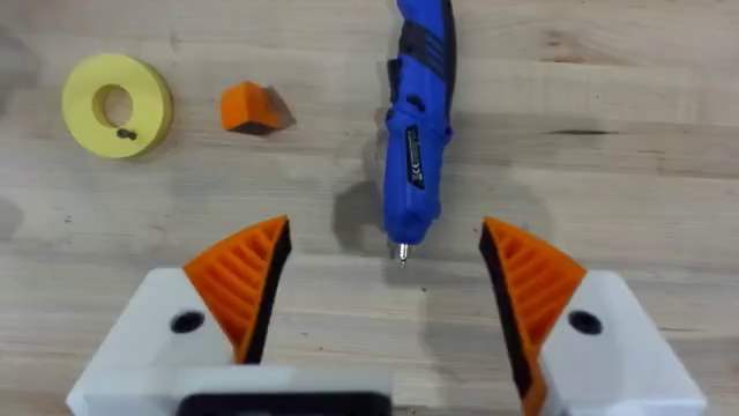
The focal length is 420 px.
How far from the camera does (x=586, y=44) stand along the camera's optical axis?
0.36 metres

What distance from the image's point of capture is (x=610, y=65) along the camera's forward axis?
0.36 m

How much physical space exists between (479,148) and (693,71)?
19.1cm

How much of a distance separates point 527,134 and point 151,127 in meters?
0.33

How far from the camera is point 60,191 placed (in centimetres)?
38.8

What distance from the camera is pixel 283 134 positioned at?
0.38m

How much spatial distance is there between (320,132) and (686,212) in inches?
13.06

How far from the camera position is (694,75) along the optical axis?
0.36 m

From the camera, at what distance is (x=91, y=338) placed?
40.4 cm

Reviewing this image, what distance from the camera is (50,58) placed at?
375 millimetres

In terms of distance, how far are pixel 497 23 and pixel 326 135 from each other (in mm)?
175

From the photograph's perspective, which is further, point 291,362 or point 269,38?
point 291,362

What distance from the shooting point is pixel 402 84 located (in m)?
0.34

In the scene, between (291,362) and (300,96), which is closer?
(300,96)

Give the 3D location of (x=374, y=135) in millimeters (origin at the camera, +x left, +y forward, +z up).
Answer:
(0, 374, 58)

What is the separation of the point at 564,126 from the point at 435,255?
16.0 cm

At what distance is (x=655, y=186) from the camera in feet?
1.22

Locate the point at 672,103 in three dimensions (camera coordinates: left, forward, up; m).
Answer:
(-0.257, 0.363, 0.085)

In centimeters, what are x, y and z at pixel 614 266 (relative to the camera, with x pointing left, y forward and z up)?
(-21.7, 38.1, -5.9)

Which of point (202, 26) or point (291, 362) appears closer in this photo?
point (202, 26)

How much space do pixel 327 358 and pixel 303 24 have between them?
0.999ft
